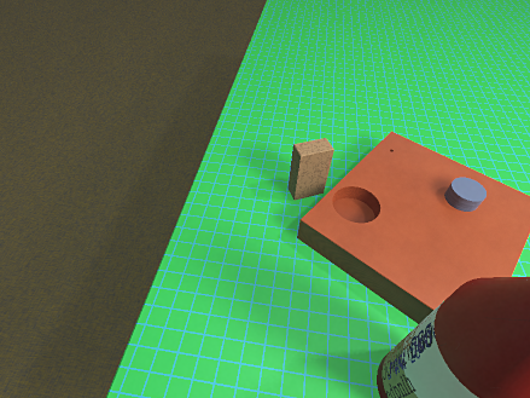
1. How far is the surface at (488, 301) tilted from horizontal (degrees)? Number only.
63
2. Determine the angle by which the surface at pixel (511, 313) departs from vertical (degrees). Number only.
27
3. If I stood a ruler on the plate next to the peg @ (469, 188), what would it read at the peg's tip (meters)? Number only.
0.017
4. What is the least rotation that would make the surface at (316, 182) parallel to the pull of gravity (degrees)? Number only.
0
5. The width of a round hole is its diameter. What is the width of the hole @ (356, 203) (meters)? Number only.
0.050
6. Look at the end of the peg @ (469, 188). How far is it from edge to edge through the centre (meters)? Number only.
0.034
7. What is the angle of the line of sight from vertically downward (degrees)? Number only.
41
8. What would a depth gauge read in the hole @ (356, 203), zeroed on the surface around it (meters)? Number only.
0.019
